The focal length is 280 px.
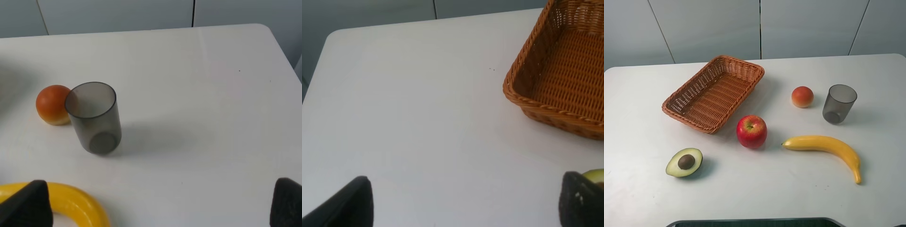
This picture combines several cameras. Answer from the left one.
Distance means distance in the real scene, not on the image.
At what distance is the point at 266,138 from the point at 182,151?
0.138 meters

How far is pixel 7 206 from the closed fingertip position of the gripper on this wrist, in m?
0.057

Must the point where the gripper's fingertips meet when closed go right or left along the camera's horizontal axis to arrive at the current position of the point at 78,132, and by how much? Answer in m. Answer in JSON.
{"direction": "left", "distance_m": 0.104}

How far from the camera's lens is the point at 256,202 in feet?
1.264

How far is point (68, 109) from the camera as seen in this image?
382 millimetres

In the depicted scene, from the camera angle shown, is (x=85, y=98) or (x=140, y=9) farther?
(x=140, y=9)

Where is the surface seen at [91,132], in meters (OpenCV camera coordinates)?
(-0.079, 0.023, 0.387)

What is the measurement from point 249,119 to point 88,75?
1.027 ft

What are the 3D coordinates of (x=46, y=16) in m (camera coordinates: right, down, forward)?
(-0.276, -0.265, 0.768)

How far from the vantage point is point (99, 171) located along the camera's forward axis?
0.422 metres

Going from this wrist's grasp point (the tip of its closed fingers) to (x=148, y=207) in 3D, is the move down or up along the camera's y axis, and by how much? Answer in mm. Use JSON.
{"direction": "down", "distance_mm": 92}

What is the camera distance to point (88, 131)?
385mm

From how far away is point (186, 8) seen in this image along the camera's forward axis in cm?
74.3

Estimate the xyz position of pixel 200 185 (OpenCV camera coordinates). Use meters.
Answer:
(0.072, 0.098, 0.403)

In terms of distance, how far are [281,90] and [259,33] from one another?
0.186 metres

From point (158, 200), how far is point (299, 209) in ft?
1.004

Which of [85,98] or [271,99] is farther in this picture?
[271,99]

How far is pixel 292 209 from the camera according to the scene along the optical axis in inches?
3.98

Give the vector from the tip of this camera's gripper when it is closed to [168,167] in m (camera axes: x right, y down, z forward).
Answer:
(0.023, 0.047, 0.303)

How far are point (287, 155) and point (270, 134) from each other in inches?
1.65

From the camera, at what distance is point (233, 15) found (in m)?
0.755

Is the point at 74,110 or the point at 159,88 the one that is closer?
the point at 74,110

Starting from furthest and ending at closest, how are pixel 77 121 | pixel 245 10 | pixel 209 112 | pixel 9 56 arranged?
pixel 245 10, pixel 9 56, pixel 209 112, pixel 77 121

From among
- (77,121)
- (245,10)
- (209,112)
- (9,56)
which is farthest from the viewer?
(245,10)

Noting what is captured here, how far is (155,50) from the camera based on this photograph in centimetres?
61.4

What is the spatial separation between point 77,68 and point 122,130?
190mm

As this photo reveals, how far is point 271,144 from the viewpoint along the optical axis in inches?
17.62
